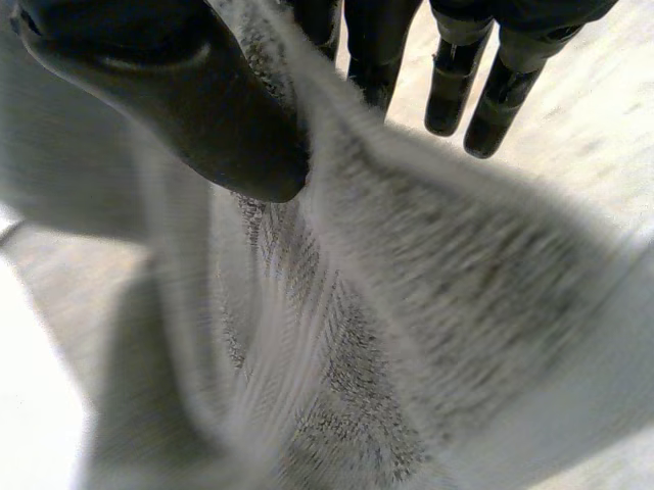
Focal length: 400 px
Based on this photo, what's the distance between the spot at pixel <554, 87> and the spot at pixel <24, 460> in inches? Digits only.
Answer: 39.1
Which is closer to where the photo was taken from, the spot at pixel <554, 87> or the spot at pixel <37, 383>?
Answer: spot at pixel <37, 383>
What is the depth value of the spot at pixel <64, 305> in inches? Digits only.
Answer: 30.0
